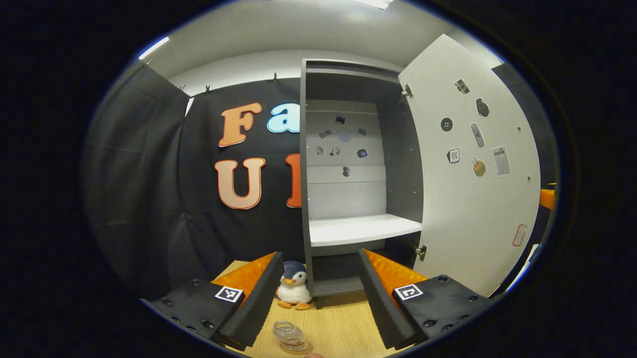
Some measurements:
Tell me how far into the scene pixel (239, 139) sits, measured from the camera. Reply in plain English. Pixel (239, 139) sits about 33.1 in away.
What's the 3D distance pixel (239, 139) to pixel (230, 239)? Reply in plain English. The distance is about 27.0 in.
Tell me the distance between the camera and pixel (220, 83). Reply in plain English. I'd estimate 34.9 in.
how far is pixel (267, 108) from pixel (248, 271) in real life
Reply in plain English. Around 39.9 in.
How far is pixel (349, 143) from me, looking through this camera? Reply in plain English. I'd say 27.1 in.
I wonder if pixel (319, 268) is further away from the camera than pixel (267, 108). No.
